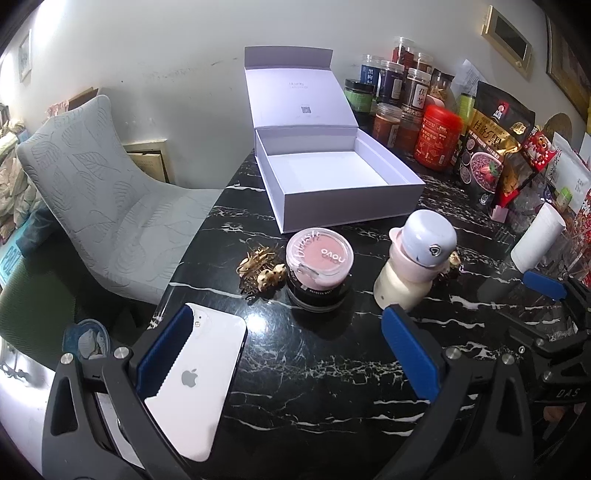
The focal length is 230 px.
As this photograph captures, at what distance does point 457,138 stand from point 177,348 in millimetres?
621

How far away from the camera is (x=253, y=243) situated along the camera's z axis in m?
0.277

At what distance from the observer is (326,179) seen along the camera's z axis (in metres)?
0.383

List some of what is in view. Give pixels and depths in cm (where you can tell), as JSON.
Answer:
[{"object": "white box", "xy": [334, 185]}, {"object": "small bottle", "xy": [417, 266], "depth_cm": 16.8}, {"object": "black marble table", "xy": [314, 388], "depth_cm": 16.3}, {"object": "blush jar", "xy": [320, 259], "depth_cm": 18.4}, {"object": "phone", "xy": [200, 380], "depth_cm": 15.5}]

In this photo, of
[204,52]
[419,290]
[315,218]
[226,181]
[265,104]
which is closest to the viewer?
[419,290]

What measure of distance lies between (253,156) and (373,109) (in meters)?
0.320

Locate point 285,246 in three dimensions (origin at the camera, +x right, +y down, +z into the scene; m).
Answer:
(-0.004, 0.011, 0.276)

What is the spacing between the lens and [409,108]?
43.6 cm

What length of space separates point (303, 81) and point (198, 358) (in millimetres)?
564

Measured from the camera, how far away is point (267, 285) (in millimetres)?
220

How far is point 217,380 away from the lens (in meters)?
0.158

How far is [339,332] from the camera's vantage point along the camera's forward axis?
0.202m

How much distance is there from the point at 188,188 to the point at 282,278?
758 mm

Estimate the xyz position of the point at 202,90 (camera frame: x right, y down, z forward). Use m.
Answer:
(-0.287, -0.486, 0.603)

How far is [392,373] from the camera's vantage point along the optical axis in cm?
17.0

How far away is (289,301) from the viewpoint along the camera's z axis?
0.737 ft

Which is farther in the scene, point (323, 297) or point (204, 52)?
point (204, 52)

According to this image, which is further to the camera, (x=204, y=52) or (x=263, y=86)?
(x=204, y=52)
